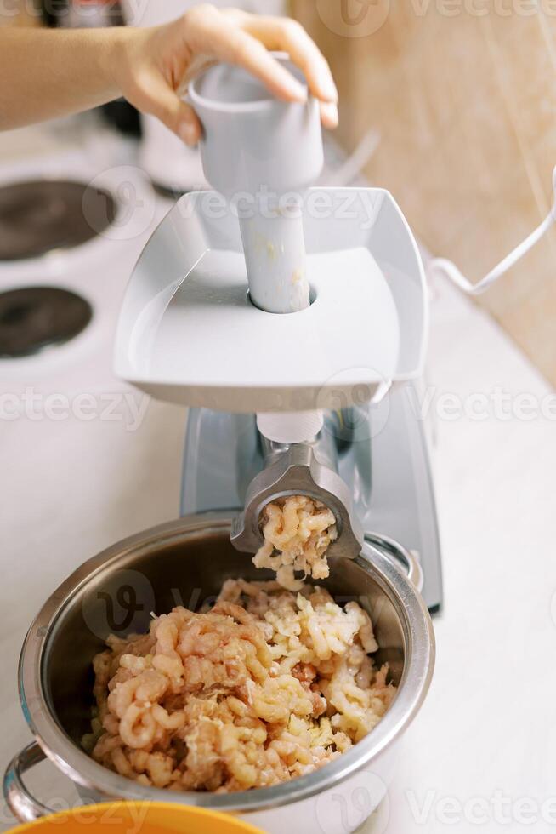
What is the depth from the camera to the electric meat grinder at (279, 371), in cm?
51.4
